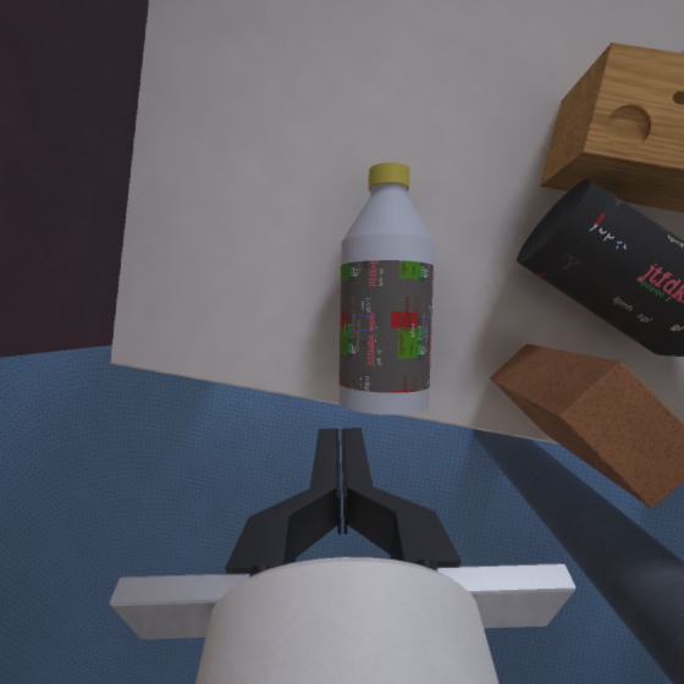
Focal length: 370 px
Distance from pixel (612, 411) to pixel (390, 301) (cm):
13.5
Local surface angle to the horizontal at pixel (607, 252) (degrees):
17
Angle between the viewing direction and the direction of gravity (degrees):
7
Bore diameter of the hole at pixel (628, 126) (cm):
2.6
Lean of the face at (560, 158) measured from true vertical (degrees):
0
